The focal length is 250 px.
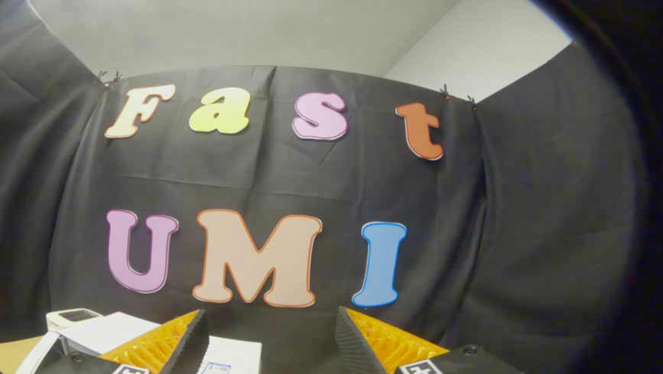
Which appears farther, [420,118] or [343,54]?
[343,54]

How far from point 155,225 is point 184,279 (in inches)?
8.58

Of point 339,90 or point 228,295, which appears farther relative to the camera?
point 339,90

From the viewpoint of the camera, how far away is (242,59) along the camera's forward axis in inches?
65.51

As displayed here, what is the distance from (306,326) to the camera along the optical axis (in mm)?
639

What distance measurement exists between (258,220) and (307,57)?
5.597ft

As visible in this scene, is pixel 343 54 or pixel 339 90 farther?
pixel 343 54

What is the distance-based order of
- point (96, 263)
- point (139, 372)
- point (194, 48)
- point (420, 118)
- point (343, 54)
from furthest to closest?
point (343, 54) → point (194, 48) → point (420, 118) → point (96, 263) → point (139, 372)

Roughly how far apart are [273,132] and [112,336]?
2.764 ft

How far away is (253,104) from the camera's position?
0.84 m

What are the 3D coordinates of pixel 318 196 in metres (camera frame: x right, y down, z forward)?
(-0.040, 0.033, 0.772)

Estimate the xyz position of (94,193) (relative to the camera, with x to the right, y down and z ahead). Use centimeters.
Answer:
(-83.1, 0.1, 57.7)

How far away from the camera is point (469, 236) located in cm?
86.1

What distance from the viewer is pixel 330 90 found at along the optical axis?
932 mm

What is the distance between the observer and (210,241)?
0.65 m

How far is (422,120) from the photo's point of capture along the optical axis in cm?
92.1

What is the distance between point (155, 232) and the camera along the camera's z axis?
60.7cm

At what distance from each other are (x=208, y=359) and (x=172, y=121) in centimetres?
88.2

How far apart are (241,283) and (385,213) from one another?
51.8 cm

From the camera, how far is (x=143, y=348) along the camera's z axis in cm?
6.2

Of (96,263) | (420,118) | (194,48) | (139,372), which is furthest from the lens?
(194,48)

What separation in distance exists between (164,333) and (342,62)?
7.267ft

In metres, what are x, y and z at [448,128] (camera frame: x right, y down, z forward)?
(0.501, -0.278, 0.933)
